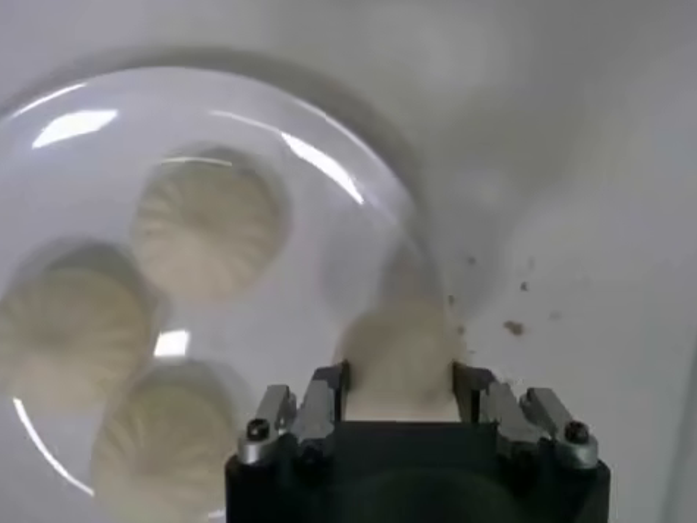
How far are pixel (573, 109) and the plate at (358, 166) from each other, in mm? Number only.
162

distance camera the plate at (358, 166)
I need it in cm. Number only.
29.5

